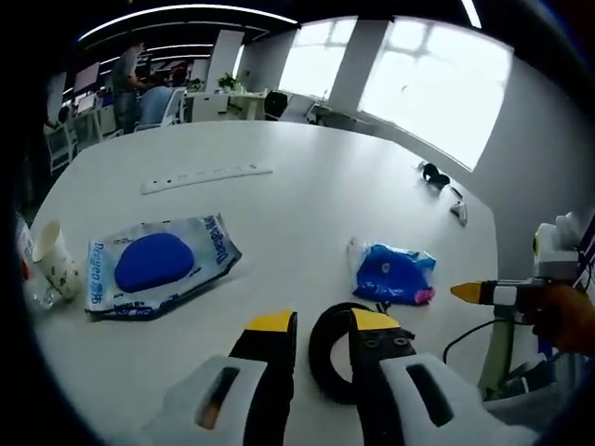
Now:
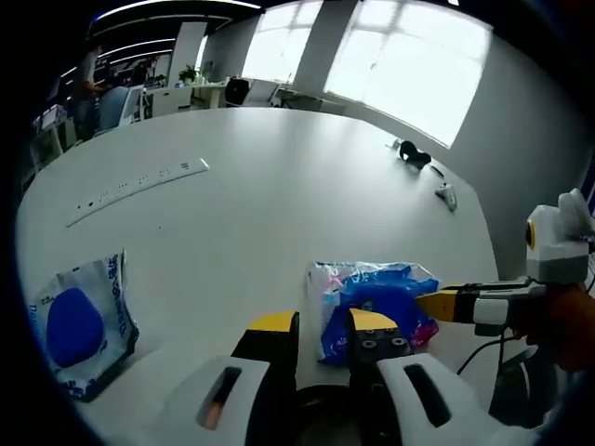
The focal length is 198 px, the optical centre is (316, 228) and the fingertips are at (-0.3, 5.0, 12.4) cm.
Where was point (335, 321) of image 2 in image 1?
[365, 267]
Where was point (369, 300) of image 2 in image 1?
[387, 262]
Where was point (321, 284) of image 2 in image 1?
[359, 247]
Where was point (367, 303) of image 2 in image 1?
[386, 264]
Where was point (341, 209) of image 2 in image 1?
[373, 212]
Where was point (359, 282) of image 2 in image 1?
[383, 247]
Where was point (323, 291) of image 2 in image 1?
[361, 250]
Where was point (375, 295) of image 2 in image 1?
[391, 260]
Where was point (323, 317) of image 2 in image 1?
[359, 263]
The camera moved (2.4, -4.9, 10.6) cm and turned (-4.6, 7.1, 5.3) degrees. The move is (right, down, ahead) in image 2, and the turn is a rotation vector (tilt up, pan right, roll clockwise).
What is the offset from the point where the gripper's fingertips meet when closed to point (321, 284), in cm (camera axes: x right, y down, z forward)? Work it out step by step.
Match in image 1: (359, 247)
Lens distortion: small
With the camera's turn undone = (359, 247) rotated by (4.6, -7.1, -5.3) degrees = (335, 228)
Shift in y = 228 − 284 = -56 px
Pixels from centre = 228 − 228 = 0 px
Depth = (focal length × move down − pixels from centre × move ahead) / shift = (198 × (-4.9) − 0 × 10.6) / (-56) = (-970.2 − 0) / (-56) = -970.2 / (-56) = 17.3 cm
Right of the camera = (x − centre x) × depth / focal length = (321 − 316) × 17.3 / 198 = 0.4 cm
Down from the camera = (y − centre y) × depth / focal length = (284 − 228) × 17.3 / 198 = 4.9 cm
Offset = (right, down, depth) − fingertips = (0.4, 4.9, 17.3) − (-0.3, 5.0, 12.4) = (0.7, -0.1, 4.9) cm
Is that point where the fingertips would close? no
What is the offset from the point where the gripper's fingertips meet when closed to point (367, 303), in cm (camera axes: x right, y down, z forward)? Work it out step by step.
Match in image 1: (386, 264)
Lens distortion: too large to triangulate
Depth ≈ 16.1 cm
Right of the camera ≈ 4.5 cm
Down from the camera ≈ 6.6 cm
Offset = (right, down, depth) − fingertips = (4.5, 6.6, 16.1) − (-0.3, 5.0, 12.4) = (4.8, 1.6, 3.7) cm
Is that point where the fingertips would close? no
